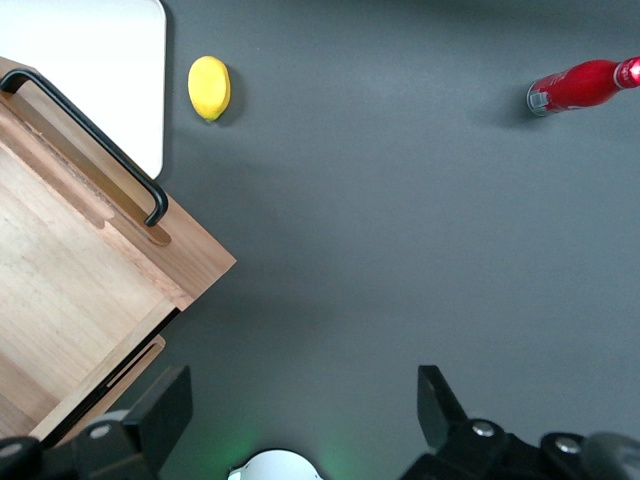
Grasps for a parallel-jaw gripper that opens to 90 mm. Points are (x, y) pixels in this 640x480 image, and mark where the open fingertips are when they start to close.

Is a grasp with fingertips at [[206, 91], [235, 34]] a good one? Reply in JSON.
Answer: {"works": false, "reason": "finger_hits_object"}

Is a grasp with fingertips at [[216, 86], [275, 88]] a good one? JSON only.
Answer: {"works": false, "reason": "finger_hits_object"}

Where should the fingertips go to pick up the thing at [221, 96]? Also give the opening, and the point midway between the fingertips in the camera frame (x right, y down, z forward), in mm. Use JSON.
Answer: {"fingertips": [[200, 119], [225, 60]], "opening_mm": 90, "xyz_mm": [-161, -216, 551]}

